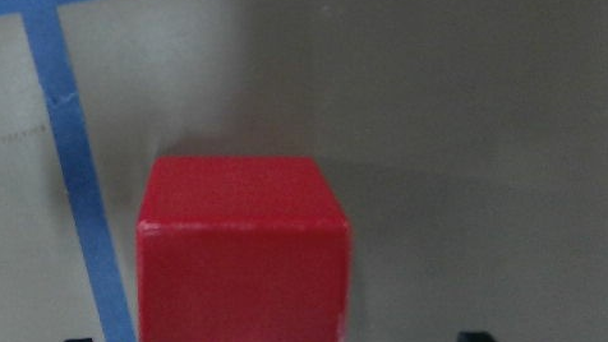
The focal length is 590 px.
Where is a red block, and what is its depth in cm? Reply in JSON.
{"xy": [243, 236], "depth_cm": 13.7}
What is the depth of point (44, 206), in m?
0.185
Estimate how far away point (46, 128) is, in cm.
17.8
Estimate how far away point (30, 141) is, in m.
0.179
